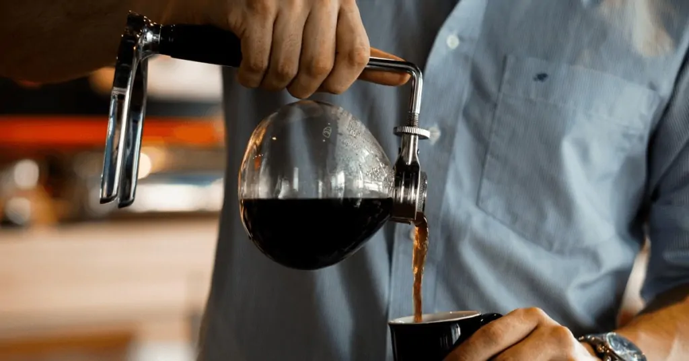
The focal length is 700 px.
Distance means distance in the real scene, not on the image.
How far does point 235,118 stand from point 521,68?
350 mm

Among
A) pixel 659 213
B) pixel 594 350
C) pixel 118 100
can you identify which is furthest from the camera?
pixel 659 213

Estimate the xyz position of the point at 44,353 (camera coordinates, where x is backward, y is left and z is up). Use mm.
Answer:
(-2510, 1070, -618)

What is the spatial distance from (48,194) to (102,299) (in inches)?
21.3

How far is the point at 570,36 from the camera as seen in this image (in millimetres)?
834

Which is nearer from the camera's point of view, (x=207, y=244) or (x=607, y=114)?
(x=607, y=114)

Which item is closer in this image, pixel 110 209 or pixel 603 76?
pixel 603 76

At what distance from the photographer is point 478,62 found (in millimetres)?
836

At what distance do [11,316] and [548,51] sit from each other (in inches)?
87.0

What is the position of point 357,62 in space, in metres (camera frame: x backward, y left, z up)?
(-0.56, -0.01, 0.09)

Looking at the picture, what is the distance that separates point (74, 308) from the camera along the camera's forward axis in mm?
2533

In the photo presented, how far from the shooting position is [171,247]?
2680 millimetres

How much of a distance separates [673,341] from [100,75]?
2.70 meters

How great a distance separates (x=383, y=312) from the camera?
826mm

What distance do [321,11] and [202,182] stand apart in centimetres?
246

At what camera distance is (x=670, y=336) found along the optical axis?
2.75 ft

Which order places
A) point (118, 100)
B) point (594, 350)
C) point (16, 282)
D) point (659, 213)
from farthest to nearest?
point (16, 282), point (659, 213), point (594, 350), point (118, 100)

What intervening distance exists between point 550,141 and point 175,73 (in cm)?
259

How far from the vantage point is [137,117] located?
56 centimetres

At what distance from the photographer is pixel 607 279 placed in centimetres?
89

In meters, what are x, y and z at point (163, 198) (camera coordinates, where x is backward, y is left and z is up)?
(-2.82, 0.73, -0.07)

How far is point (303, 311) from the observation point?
0.84 meters

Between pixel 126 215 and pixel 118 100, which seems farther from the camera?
pixel 126 215
